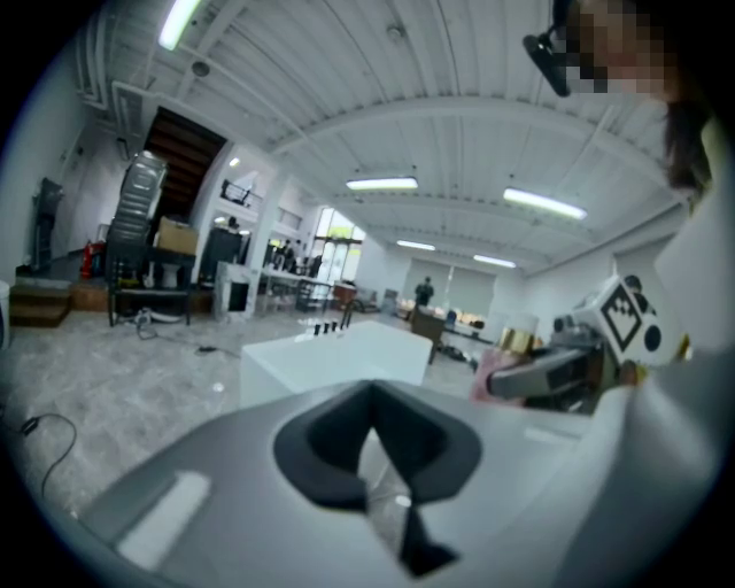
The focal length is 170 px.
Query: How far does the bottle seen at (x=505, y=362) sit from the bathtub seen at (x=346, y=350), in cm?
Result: 135.3 centimetres
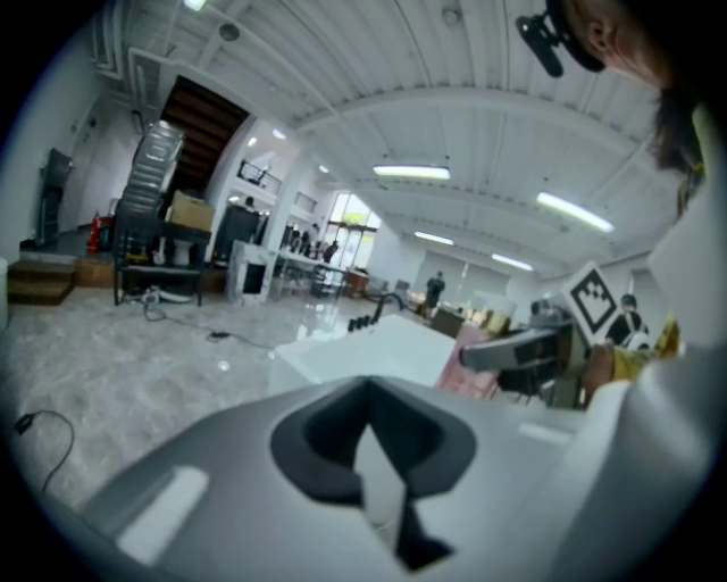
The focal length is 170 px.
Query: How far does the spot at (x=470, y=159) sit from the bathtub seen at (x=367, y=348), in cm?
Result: 273.2 centimetres
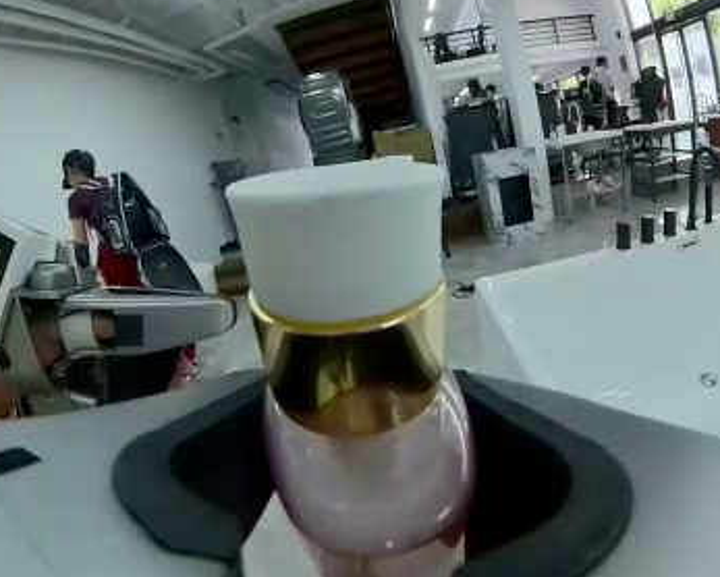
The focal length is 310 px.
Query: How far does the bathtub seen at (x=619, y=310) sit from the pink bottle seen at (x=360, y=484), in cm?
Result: 106.7 centimetres
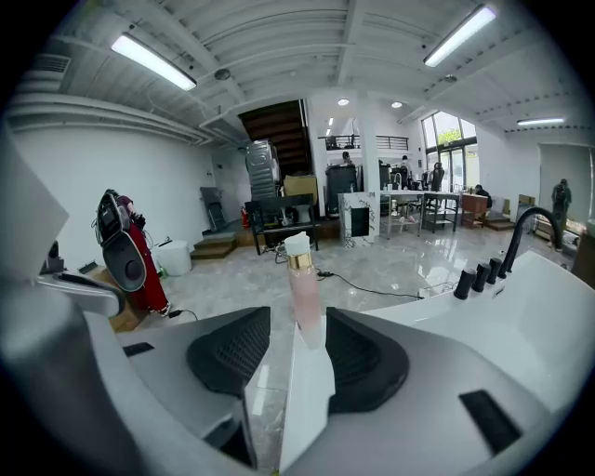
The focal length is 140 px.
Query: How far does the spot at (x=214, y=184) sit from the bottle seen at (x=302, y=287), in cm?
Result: 418.6 centimetres
